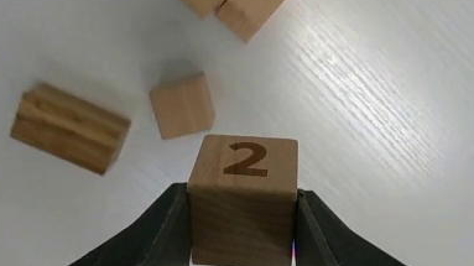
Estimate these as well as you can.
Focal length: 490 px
Straight-line distance, the grained block near (71, 128) to the small plain cube near (182, 104): 0.066 m.
The width across the small plain cube works out to 0.034 m.
The distance between the lens and the small plain cube is 0.275 m.
